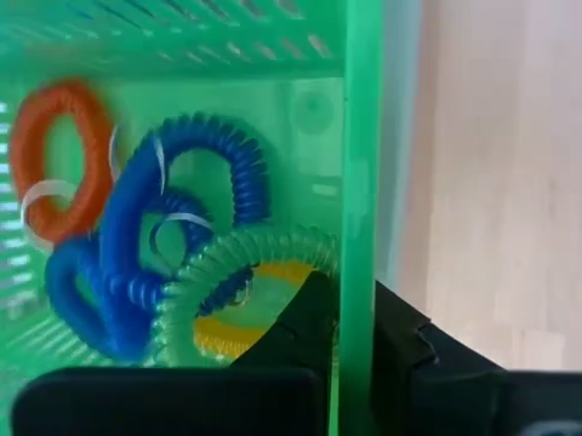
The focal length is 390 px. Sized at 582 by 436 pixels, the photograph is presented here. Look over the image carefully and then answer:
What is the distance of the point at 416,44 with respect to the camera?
0.257 m

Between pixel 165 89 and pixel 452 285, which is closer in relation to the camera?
pixel 165 89

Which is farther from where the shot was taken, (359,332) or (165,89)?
(165,89)

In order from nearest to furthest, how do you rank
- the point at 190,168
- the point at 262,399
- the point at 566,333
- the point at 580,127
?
the point at 262,399
the point at 190,168
the point at 580,127
the point at 566,333

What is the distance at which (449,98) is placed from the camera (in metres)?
0.256

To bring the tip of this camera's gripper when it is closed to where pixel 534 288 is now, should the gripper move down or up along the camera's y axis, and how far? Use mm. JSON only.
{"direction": "down", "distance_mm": 28}

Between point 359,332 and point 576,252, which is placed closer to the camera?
point 359,332

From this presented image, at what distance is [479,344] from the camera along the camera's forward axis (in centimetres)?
28.5

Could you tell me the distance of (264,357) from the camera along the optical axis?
6.1 centimetres

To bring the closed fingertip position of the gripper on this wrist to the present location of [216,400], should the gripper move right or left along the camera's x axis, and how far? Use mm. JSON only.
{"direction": "left", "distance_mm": 20}

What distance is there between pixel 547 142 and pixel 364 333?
0.761ft

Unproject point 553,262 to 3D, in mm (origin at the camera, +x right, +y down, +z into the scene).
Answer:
(173, 29, 251)

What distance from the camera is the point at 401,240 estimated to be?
0.292m

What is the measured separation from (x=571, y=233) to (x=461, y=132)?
95 millimetres

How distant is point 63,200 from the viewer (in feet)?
0.716

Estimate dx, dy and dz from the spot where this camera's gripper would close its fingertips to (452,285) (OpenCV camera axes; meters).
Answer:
(0.106, 0.029, 0.175)

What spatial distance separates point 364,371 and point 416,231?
23.0cm

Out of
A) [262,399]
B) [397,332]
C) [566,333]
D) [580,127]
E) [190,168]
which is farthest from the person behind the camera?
[566,333]

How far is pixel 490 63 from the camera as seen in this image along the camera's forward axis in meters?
0.241

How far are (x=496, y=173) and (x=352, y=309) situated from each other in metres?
0.226

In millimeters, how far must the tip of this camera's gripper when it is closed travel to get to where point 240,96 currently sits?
116

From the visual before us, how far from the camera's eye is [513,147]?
24.6 cm

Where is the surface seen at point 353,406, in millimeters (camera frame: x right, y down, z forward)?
(11, 35, 71)

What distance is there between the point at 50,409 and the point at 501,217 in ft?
0.908

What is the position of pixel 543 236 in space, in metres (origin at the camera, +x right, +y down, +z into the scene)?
(0.165, 0.012, 0.250)

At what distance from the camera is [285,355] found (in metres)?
0.061

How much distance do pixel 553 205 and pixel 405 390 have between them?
24.1 centimetres
